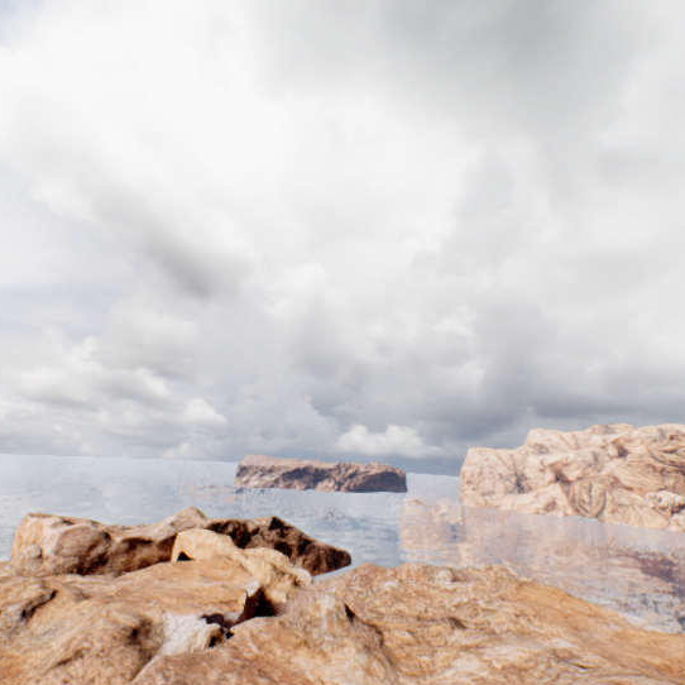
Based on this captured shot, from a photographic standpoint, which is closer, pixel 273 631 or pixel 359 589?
pixel 273 631

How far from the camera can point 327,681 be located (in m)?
19.7

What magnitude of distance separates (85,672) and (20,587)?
587 inches

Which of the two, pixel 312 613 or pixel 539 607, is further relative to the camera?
pixel 539 607

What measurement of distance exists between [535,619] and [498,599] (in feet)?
10.1

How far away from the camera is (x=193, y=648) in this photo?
20427 millimetres

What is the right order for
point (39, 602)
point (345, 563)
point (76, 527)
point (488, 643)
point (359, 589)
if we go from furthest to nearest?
1. point (345, 563)
2. point (76, 527)
3. point (359, 589)
4. point (39, 602)
5. point (488, 643)

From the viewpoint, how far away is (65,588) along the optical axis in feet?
96.6

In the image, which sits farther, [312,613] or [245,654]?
[312,613]

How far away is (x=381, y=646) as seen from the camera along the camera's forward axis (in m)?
23.8

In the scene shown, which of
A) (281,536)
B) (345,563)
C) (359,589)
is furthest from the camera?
(345,563)

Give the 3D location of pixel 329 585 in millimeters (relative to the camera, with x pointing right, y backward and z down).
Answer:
(-1587, -44377, 28479)

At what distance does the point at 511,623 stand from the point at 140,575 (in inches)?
1380

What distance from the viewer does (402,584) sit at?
120ft

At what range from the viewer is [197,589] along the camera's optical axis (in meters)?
36.7

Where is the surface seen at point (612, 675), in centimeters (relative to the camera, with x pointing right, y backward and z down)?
(1290, -1857, 1623)

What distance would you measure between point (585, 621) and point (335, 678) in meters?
19.3

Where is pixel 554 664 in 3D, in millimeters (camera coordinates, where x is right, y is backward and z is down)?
(11516, -21129, 17859)

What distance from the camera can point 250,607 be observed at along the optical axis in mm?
35337

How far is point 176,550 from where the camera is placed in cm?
5255

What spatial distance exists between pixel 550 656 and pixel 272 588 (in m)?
32.2

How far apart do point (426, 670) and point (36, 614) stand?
2601 centimetres

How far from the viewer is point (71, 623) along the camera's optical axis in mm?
24628
